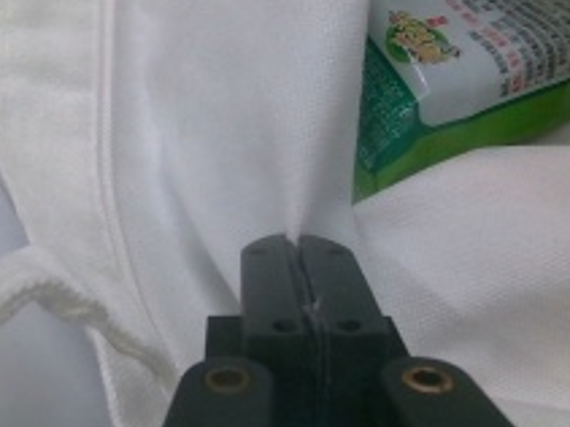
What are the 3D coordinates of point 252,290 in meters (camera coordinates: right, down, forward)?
(-0.005, 0.012, 0.088)

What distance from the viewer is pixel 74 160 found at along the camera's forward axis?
0.16 m

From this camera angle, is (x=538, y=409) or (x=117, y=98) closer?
(x=538, y=409)

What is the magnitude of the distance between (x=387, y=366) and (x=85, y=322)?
0.303ft

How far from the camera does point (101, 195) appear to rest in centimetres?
15.7

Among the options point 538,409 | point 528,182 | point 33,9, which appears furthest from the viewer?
point 33,9

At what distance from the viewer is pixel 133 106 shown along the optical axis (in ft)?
0.54

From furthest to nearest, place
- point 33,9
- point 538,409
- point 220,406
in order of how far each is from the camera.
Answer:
point 33,9
point 538,409
point 220,406

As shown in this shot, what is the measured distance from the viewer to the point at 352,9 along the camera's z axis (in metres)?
0.11

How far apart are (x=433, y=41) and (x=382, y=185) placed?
0.04 m

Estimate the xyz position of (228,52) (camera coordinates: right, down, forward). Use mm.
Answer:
(-13, -37, 138)

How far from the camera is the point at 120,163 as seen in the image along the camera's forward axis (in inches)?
6.26

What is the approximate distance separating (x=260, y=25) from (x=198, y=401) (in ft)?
0.29

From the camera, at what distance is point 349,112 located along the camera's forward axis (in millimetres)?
122

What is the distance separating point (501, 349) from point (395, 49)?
0.275 ft

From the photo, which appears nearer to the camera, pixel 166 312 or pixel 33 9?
pixel 166 312

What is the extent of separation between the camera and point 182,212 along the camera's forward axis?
0.486 ft

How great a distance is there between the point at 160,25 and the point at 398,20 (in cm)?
6.6

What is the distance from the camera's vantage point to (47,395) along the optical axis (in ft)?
0.45

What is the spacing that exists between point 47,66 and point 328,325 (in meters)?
0.13

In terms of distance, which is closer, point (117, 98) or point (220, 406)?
point (220, 406)

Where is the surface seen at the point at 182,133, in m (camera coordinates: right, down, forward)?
(-0.027, -0.021, 0.154)

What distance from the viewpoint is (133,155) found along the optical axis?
16.1 centimetres
